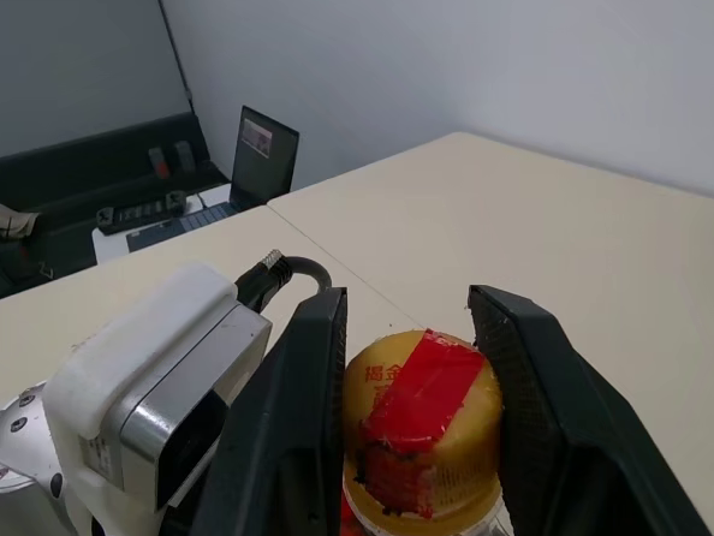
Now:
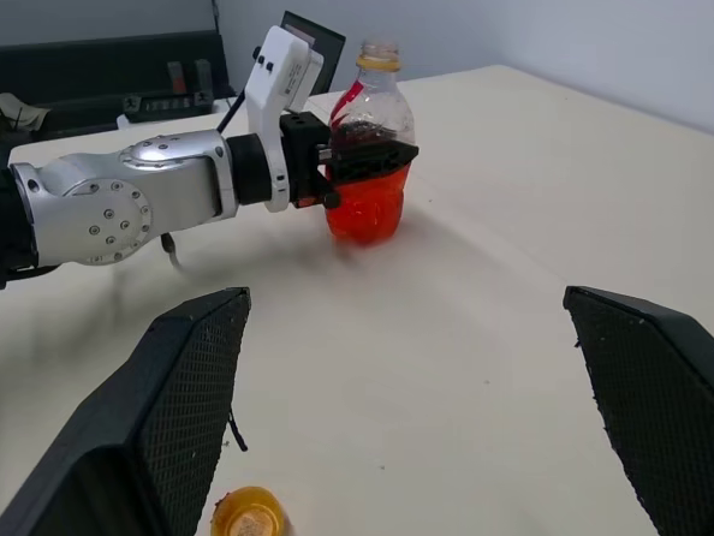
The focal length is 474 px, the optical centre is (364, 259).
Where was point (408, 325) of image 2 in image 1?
hidden
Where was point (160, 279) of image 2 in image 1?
hidden
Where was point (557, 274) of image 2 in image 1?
hidden
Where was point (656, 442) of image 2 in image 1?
on the gripper
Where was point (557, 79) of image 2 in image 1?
[518, 139]
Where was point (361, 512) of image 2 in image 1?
out of view
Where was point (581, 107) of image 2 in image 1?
[545, 170]
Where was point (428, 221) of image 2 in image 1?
hidden
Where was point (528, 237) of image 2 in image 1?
hidden
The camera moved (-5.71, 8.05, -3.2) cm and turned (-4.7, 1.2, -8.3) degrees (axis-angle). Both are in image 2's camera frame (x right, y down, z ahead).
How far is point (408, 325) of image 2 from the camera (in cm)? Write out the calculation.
Same point in image 1: hidden, so can't triangulate
Estimated depth ≈ 32.7 cm
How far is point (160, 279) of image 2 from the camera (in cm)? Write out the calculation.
Same point in image 1: hidden, so can't triangulate
Estimated depth ≈ 36.6 cm
